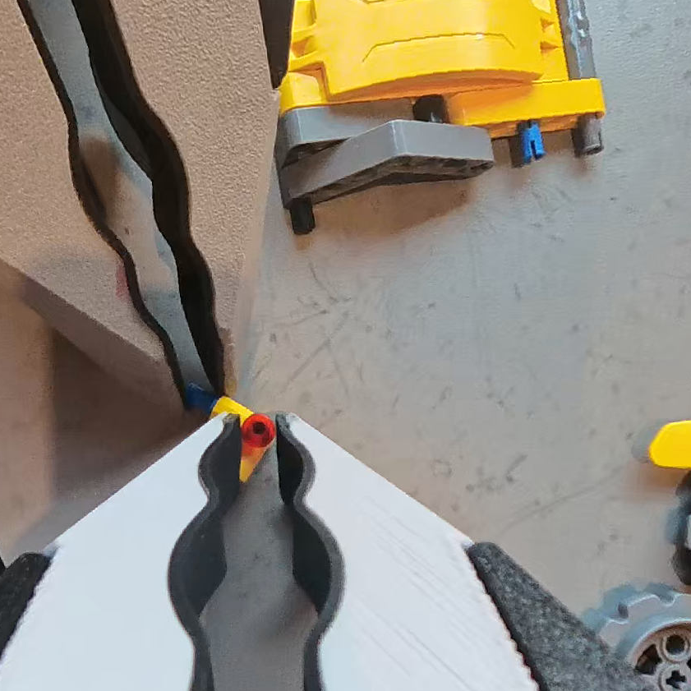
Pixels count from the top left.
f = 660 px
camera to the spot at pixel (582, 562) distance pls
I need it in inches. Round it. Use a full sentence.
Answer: From the lens, the spot at pixel (582, 562) is about 7 inches away.
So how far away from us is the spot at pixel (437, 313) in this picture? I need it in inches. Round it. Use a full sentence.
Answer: From the viewpoint of this photo, the spot at pixel (437, 313) is 7 inches away.
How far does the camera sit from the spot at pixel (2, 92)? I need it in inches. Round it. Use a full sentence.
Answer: The distance from the camera to the spot at pixel (2, 92) comes out to 4 inches.
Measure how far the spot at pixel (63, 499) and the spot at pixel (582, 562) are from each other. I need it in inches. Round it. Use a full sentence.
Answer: A straight line from the spot at pixel (63, 499) to the spot at pixel (582, 562) would be 5 inches long.
